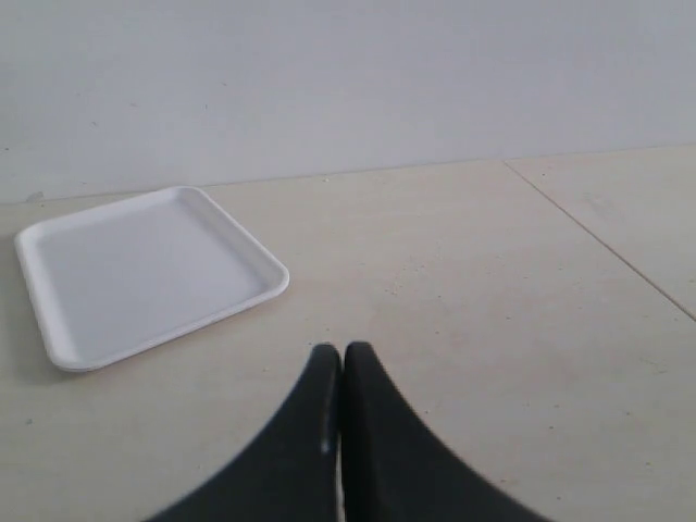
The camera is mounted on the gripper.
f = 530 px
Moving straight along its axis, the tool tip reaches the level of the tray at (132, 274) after 36 cm.
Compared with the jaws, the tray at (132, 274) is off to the left.
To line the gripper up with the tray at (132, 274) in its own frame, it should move 19 cm to the left and 14 cm down.
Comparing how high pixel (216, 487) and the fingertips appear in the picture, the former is lower.
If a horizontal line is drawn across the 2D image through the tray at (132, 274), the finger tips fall below it.
